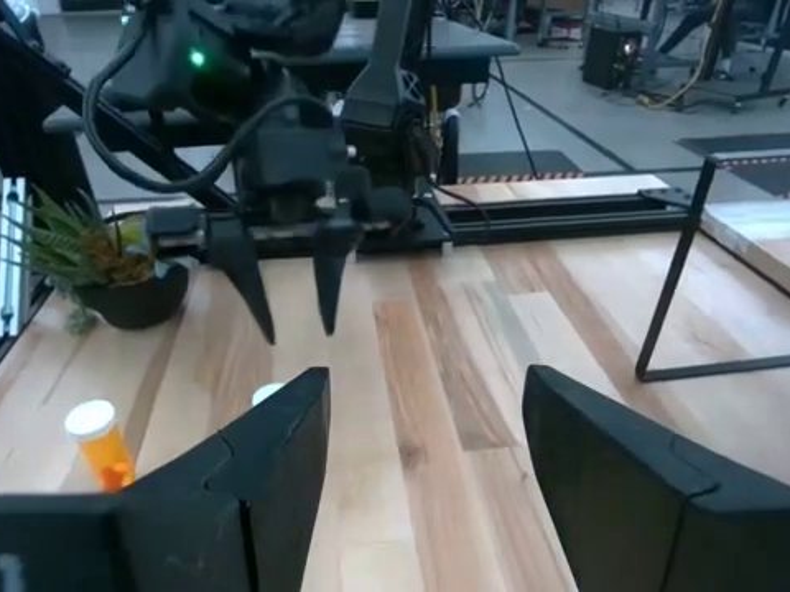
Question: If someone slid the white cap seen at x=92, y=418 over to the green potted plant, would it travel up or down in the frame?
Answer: up

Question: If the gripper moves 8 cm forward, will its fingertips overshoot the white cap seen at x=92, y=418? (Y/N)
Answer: N

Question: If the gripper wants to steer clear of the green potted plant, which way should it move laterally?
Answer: right

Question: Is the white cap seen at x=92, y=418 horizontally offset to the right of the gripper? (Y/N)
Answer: N

